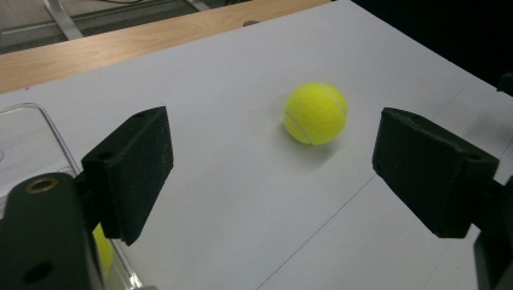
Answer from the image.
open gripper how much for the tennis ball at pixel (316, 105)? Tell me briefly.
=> Best guess: 6.2 centimetres.
